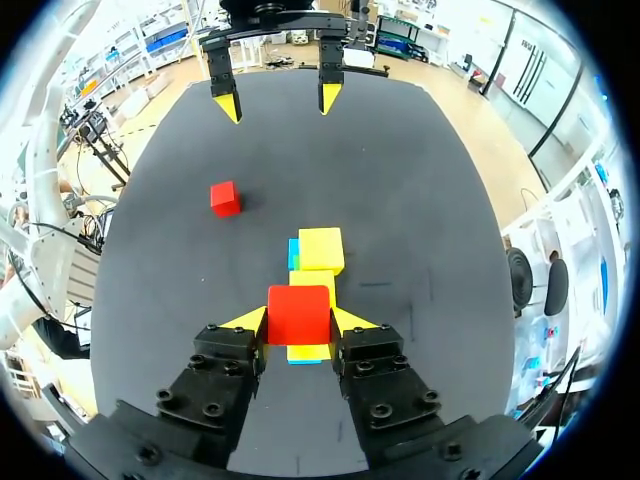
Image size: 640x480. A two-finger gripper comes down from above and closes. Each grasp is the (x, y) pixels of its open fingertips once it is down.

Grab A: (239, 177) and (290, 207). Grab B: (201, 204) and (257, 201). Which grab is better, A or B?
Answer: B

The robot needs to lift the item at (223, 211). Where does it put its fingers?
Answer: [[209, 207], [247, 197]]

